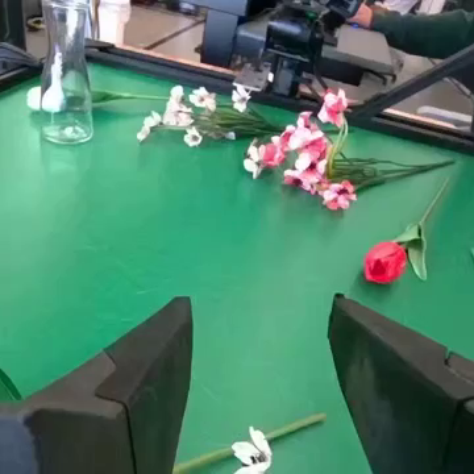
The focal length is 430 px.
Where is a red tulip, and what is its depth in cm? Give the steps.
Position in the image: (386, 257)
Edge pixels: (364, 262), (406, 262)
Span in pixels = 406 − 364 = 42 px
Physical span ≈ 3.4 cm
Distance from the camera = focal length × physical span ÷ span in pixels = 430 × 3.4 ÷ 42 = 34.8 cm
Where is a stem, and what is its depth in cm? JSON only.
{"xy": [219, 454], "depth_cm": 22.5}
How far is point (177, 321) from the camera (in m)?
0.088
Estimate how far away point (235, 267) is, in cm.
35.5
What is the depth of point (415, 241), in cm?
41.8
